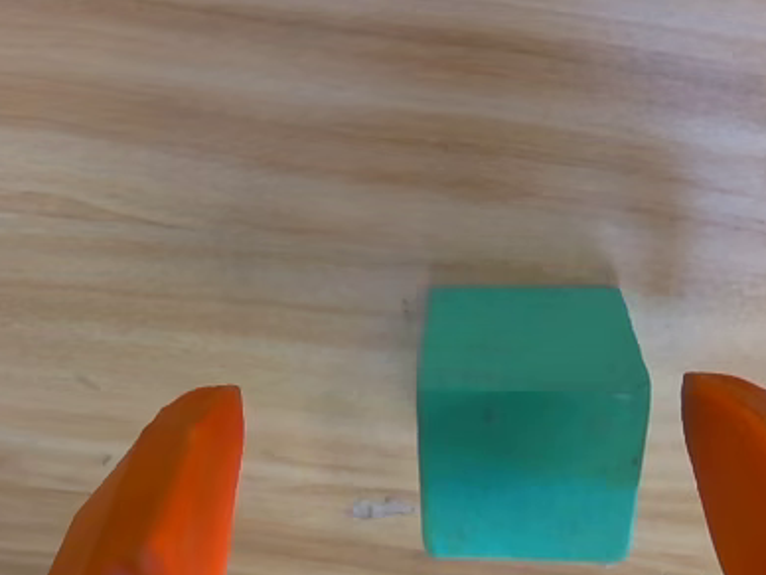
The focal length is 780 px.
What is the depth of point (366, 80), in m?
0.146
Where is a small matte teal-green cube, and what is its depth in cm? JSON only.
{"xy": [532, 390], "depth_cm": 13.2}
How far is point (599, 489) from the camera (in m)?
0.141
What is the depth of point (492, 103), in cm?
14.6
